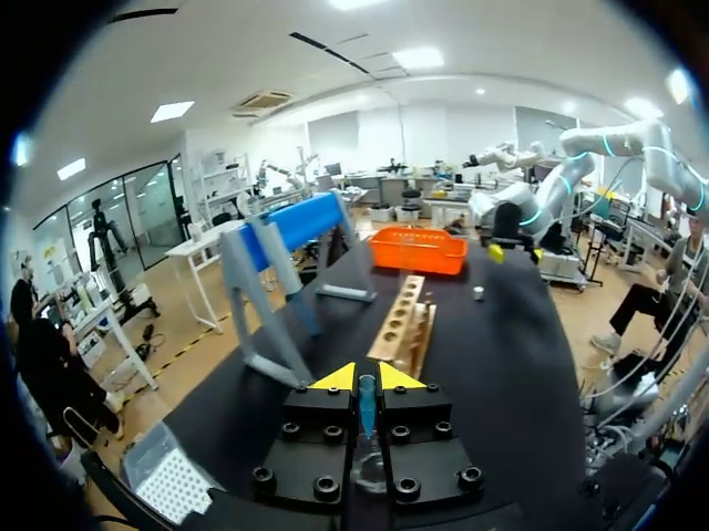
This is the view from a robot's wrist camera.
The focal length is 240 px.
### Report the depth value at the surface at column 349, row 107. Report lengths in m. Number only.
4.36

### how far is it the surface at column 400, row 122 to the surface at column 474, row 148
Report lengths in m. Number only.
1.76

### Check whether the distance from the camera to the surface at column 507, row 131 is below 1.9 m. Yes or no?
no

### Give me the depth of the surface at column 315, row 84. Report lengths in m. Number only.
2.82

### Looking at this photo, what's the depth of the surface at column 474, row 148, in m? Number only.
4.08

